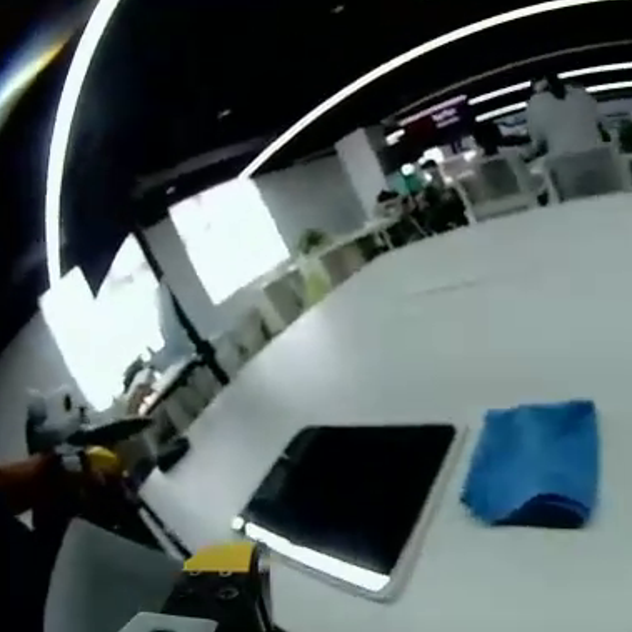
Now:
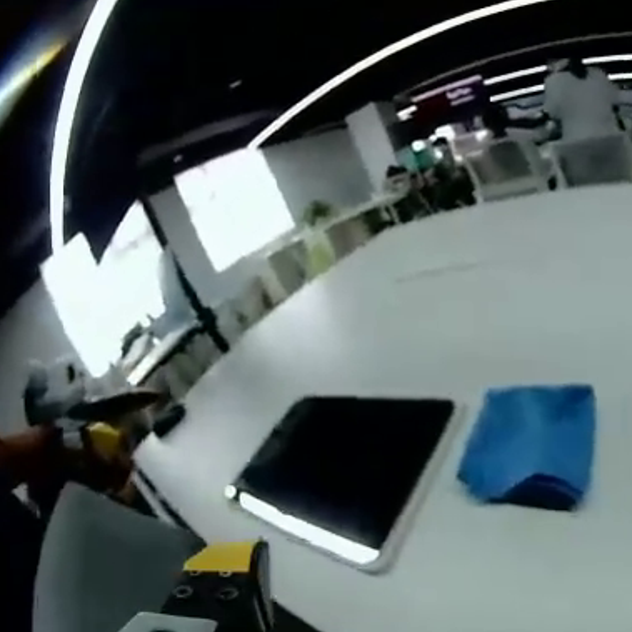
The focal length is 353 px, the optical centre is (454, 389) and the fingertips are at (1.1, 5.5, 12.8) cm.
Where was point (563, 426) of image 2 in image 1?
[567, 442]
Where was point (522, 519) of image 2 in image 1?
[529, 539]
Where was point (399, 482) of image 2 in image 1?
[405, 508]
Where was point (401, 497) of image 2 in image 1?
[407, 523]
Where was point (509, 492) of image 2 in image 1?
[515, 513]
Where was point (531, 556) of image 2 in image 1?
[538, 575]
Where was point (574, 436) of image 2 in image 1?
[578, 452]
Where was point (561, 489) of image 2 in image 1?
[567, 507]
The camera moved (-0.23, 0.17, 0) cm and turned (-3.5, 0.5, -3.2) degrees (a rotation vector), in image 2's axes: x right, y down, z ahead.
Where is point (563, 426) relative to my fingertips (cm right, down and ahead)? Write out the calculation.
Same point in image 1: (567, 442)
Lens distortion: small
With the camera's turn undone = (567, 442) rotated by (3.5, -0.5, 3.2) degrees = (560, 426)
Shift in x = 560 - 563 = -3 px, too small to triangulate
Depth: about 23.2 cm
Right of the camera: about 7.5 cm
Down from the camera: about 2.5 cm
Offset = (right, down, depth) - fingertips = (7.5, 2.5, 23.2) - (1.1, 5.5, 12.8) = (6.4, -3.0, 10.4) cm
Is that point where the fingertips would close? no
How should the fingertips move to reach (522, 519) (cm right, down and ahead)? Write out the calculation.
Same point in image 1: (529, 539)
Lens distortion: too large to triangulate
Depth: about 20.8 cm
Right of the camera: about 4.3 cm
Down from the camera: about 8.2 cm
Offset = (right, down, depth) - fingertips = (4.3, 8.2, 20.8) - (1.1, 5.5, 12.8) = (3.2, 2.7, 8.0) cm
Is that point where the fingertips would close? no
